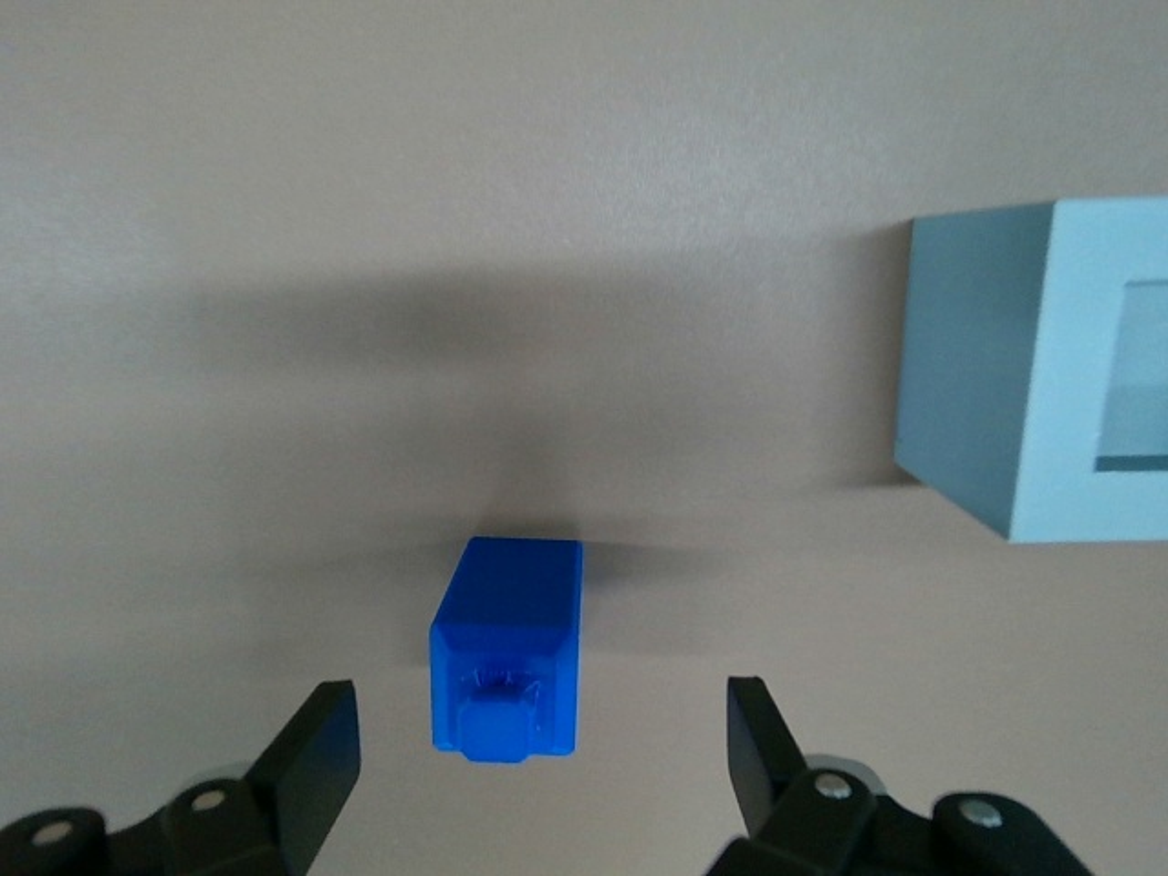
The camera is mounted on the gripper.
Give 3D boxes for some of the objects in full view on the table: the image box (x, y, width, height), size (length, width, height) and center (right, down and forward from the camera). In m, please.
- blue plastic block: [431, 537, 153, 226], [0.045, 0.044, 0.082], [-0.024, 0.069, 0.242] m

